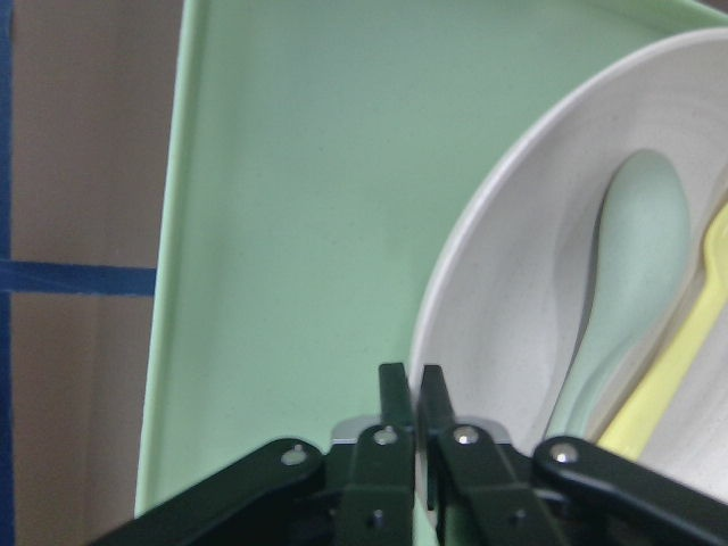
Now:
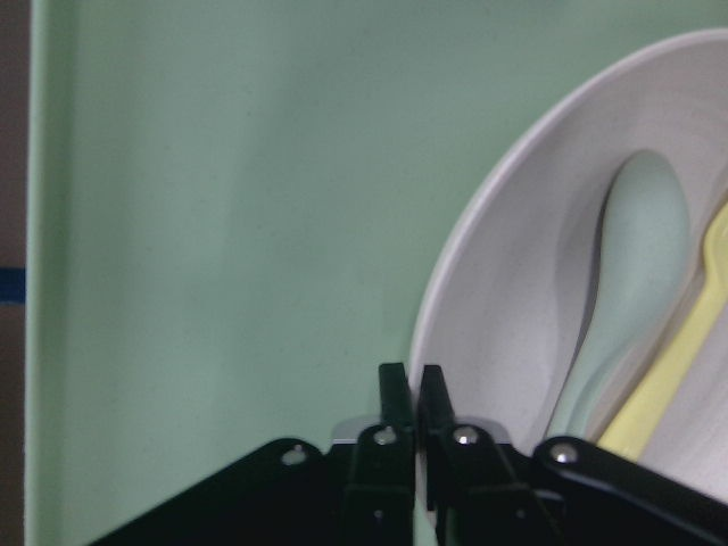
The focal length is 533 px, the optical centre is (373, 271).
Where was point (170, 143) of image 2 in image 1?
[260, 172]
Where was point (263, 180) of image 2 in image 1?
[329, 200]
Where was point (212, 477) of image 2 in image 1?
on the gripper
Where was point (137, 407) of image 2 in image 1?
[224, 382]
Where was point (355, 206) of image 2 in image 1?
[400, 221]
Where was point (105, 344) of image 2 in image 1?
[203, 330]
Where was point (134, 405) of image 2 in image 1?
[222, 380]
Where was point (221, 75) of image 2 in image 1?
[301, 118]
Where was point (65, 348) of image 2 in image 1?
[173, 333]
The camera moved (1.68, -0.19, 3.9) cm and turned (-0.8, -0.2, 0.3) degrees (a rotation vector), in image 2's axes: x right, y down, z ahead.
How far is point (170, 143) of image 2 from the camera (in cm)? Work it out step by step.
Match in image 1: (260, 172)
Lens distortion: small
Corrected for the turn = (260, 172) rotated by (0.8, 0.2, -0.3) degrees = (261, 165)
Shift in x = 261 - 170 = 91 px
Pixels from centre = 261 - 373 = -112 px
Depth = (focal length * move right - pixels from centre * move ahead) / shift = (533 * 1.68 - (-112) * 3.9) / 91 = (895.44 - (-436.8)) / 91 = 1332.24 / 91 = 14.6 cm
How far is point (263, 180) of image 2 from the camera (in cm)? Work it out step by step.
Match in image 1: (329, 200)
Lens distortion: small
Corrected for the turn = (329, 200) rotated by (0.8, 0.2, -0.3) degrees = (330, 193)
Shift in x = 330 - 263 = 67 px
Pixels from centre = 330 - 373 = -43 px
Depth = (focal length * move right - pixels from centre * move ahead) / shift = (533 * 1.68 - (-43) * 3.9) / 67 = (895.44 - (-167.7)) / 67 = 1063.14 / 67 = 15.9 cm
